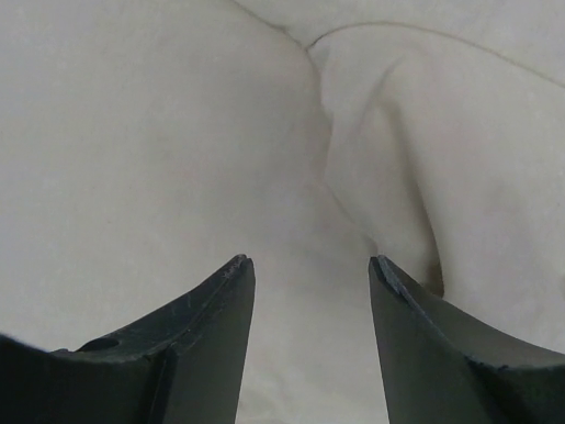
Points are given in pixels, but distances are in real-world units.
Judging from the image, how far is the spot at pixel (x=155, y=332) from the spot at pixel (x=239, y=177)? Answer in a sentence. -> The direct distance between the spot at pixel (x=155, y=332) and the spot at pixel (x=239, y=177) works out to 11.3 centimeters.
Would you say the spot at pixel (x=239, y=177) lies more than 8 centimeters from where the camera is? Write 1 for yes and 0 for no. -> 1
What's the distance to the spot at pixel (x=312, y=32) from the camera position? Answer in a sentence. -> The spot at pixel (x=312, y=32) lies at roughly 16.3 centimeters from the camera.
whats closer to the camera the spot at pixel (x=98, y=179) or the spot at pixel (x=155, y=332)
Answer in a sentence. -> Out of the spot at pixel (x=98, y=179) and the spot at pixel (x=155, y=332), closest to the camera is the spot at pixel (x=155, y=332).
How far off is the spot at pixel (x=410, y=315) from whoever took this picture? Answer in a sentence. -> Looking through the camera, the spot at pixel (x=410, y=315) is about 9.0 centimeters away.
